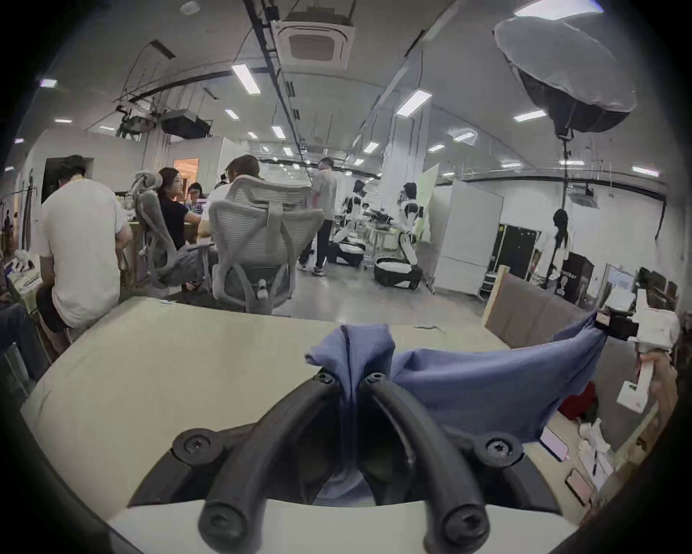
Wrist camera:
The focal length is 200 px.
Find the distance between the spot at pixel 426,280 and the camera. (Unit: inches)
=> 128.9 in
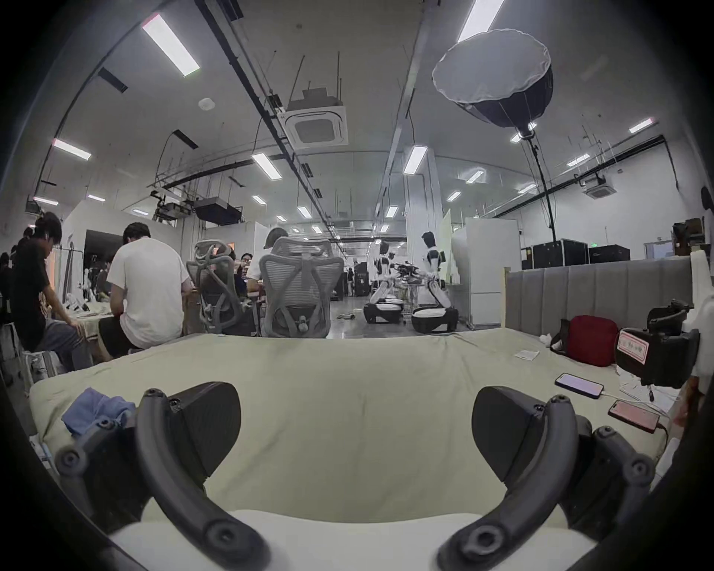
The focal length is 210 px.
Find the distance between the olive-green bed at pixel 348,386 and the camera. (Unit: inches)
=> 22.3 in
